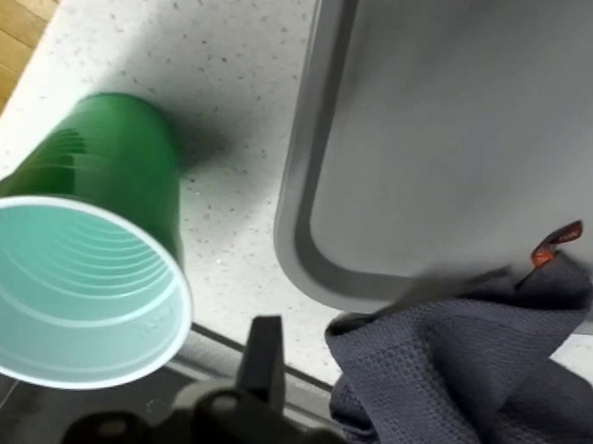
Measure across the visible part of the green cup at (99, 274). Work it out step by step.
Actual size ≈ 8.6 cm
Edges: (9, 174), (172, 356)
Size in pixels = sqrt((172 - 9)^2 + (356 - 174)^2) = 244 px
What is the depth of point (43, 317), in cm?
25.8
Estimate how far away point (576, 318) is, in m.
0.384
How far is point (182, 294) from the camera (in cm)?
23.7
